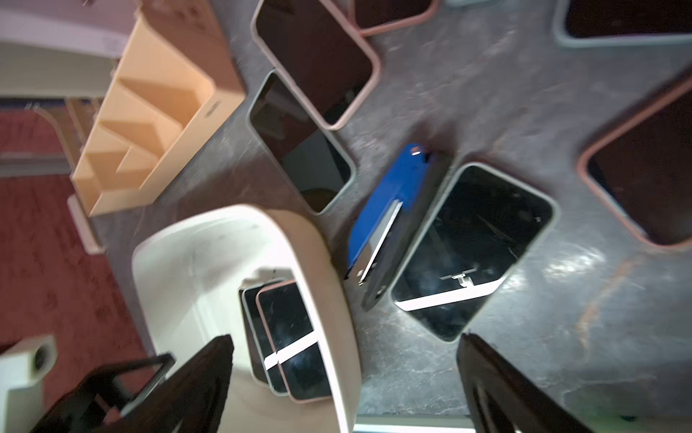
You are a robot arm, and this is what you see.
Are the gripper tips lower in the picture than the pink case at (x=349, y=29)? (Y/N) Y.
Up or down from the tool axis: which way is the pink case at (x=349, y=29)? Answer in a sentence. In gripper coordinates, pointing straight at the pink case at (x=349, y=29) requires the gripper to move up.
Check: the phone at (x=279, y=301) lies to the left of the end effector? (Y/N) Y.
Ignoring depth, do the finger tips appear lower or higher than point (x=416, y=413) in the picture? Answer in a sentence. In the picture, the finger tips appear higher than point (x=416, y=413).
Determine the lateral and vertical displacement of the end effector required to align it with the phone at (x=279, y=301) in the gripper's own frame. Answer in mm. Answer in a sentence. To center the phone at (x=279, y=301) on the tool axis, the gripper moves 81 millimeters to the left and 144 millimeters down.
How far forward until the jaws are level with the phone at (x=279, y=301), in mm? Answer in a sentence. Along the gripper's pointing direction, the phone at (x=279, y=301) lies ahead of the fingertips by 165 millimeters.
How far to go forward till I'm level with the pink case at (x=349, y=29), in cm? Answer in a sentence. Depth-wise, along the approach, the pink case at (x=349, y=29) lies in front of the fingers by 20.1 centimeters.
